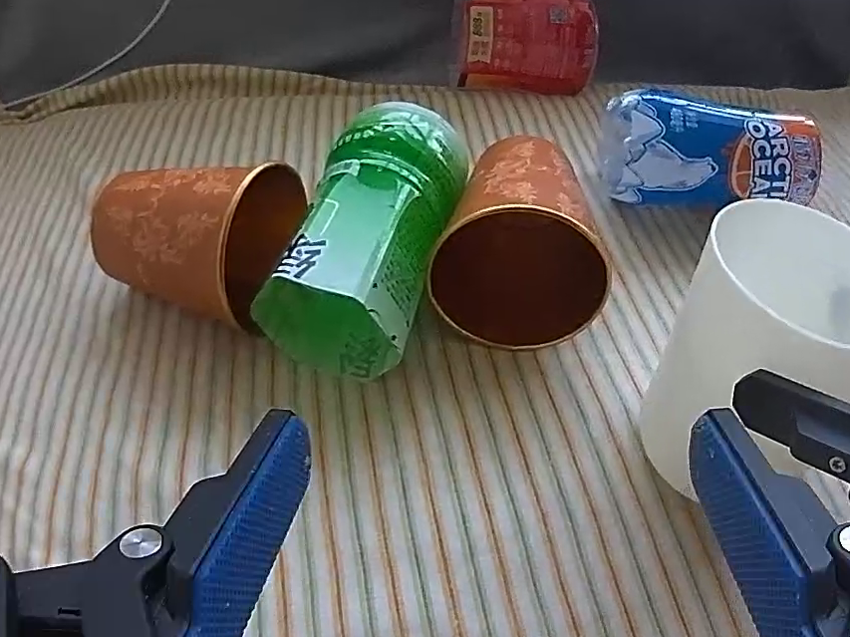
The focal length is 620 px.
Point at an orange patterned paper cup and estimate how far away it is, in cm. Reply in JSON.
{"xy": [193, 237], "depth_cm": 20.9}
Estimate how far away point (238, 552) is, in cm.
7.8
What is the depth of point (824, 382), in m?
0.155
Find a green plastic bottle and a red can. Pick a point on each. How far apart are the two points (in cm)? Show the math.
Green plastic bottle: pixel (343, 296), depth ≈ 20.5 cm
Red can: pixel (520, 35), depth ≈ 39.5 cm
Difference in the image plane ≈ 17.5 cm
Depth difference = 39.5 − 20.5 = 19.0 cm
Total distance = √(difference in the image plane² + depth difference²) = √(17.5² + 19.0²) = 25.8 cm
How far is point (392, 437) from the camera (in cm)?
22.3
